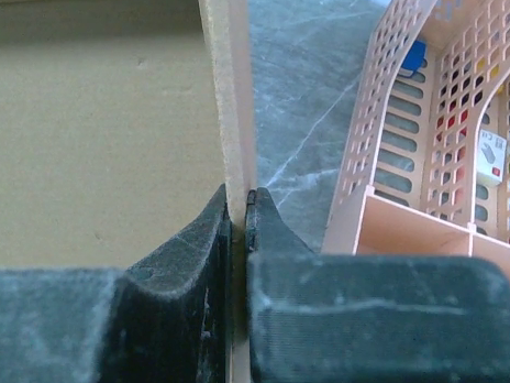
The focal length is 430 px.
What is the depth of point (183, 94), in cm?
17.5
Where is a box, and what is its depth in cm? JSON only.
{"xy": [491, 145], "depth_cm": 44.0}
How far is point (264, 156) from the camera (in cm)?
40.6
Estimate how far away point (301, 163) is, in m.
0.411
